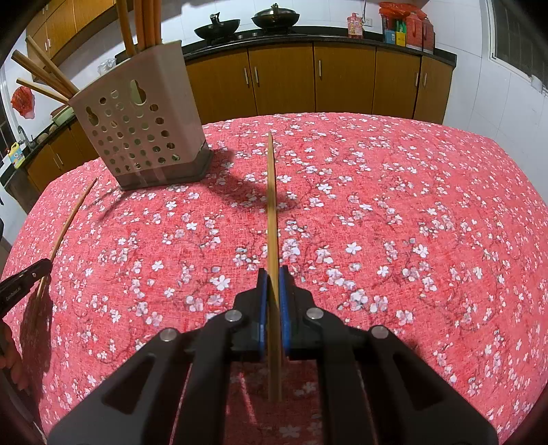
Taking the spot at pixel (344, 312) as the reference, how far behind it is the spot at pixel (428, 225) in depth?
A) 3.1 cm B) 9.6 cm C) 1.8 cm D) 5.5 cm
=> A
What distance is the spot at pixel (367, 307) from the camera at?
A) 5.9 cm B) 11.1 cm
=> B
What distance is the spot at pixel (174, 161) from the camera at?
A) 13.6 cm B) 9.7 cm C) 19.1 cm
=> C
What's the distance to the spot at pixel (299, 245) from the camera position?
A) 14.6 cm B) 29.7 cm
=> A
